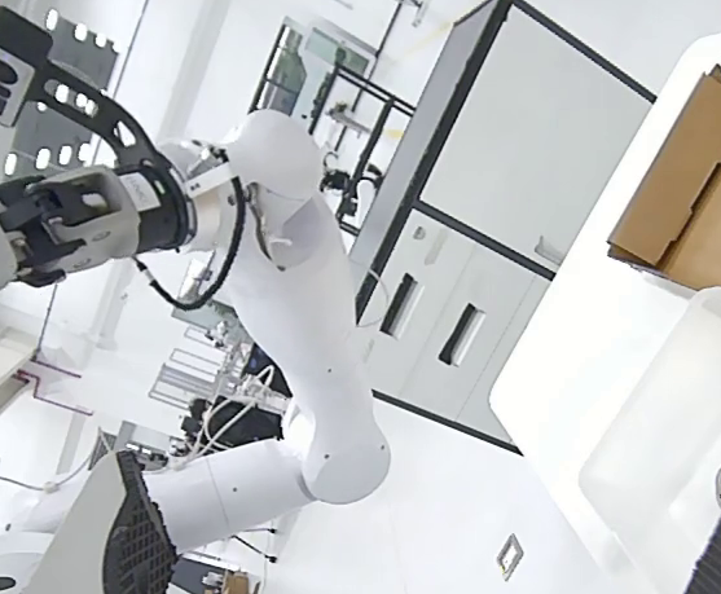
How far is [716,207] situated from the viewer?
644 millimetres

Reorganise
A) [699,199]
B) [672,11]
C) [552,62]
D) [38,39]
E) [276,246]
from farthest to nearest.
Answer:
1. [672,11]
2. [552,62]
3. [699,199]
4. [276,246]
5. [38,39]

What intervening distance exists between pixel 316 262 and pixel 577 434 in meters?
0.391

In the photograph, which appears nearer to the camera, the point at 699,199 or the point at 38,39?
the point at 38,39

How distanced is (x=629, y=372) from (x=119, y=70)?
6.124 meters

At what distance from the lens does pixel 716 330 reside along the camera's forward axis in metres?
0.464

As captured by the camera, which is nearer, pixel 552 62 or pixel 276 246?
pixel 276 246

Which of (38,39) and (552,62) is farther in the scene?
(552,62)

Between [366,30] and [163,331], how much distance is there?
3.191 m

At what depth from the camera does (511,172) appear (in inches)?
42.59

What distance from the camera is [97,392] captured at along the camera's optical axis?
6.154m

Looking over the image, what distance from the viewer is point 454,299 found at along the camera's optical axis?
1.106 m

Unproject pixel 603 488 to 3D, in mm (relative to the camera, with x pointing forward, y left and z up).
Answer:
(490, -199, -163)

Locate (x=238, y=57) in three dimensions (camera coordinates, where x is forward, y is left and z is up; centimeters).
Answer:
(589.6, 104.5, 195.1)

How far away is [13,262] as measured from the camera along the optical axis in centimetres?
38.1

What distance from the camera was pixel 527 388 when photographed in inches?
35.43

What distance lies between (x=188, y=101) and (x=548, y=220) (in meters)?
5.402

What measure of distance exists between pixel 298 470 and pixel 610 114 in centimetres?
85.1

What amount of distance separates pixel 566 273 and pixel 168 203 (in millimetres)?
628

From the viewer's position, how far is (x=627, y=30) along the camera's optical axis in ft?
9.511

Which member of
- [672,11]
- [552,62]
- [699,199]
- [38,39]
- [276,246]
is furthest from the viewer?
[672,11]

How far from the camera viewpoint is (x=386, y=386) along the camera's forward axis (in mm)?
1147

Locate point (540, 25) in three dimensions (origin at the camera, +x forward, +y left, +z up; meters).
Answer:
(1.032, -0.274, 0.423)
